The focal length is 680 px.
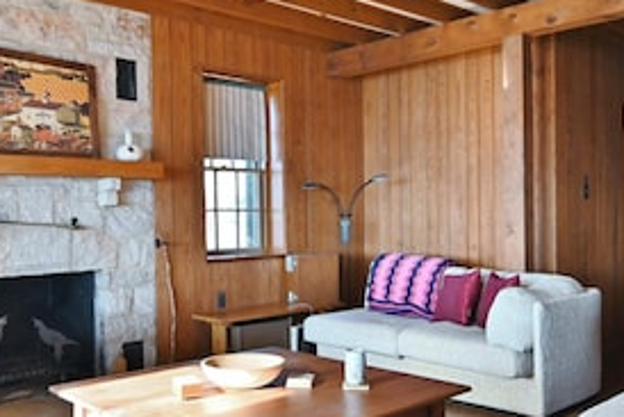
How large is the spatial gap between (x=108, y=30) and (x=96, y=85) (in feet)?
1.21

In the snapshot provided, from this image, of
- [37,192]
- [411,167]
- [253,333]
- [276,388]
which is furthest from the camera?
[411,167]

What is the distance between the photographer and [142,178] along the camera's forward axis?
4.39 m

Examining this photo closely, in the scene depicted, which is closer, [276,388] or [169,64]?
[276,388]

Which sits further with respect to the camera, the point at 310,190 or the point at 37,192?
the point at 310,190

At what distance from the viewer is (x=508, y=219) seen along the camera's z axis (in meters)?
4.71

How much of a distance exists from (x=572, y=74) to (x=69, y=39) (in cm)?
351

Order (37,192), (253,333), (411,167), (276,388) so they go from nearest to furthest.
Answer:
(276,388)
(37,192)
(253,333)
(411,167)

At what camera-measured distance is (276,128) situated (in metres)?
5.36

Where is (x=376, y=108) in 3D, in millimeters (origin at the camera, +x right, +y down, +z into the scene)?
(552, -854, 5864)

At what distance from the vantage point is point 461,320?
4.27m

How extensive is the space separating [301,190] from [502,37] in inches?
74.1

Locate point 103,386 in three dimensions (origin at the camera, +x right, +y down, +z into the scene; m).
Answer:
(-0.87, 0.74, 2.76)

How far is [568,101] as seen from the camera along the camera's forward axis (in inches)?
195

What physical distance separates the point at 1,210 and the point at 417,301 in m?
2.73

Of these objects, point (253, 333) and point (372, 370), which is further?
point (253, 333)

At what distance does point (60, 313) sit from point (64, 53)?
1650 mm

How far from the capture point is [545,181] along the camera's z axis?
4810mm

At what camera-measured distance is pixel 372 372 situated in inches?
114

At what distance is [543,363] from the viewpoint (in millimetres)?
3561

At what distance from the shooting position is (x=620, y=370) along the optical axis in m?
4.88

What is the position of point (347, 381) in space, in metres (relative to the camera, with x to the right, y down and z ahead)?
(0.14, 0.70, 2.69)

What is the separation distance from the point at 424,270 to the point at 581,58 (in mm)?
2013
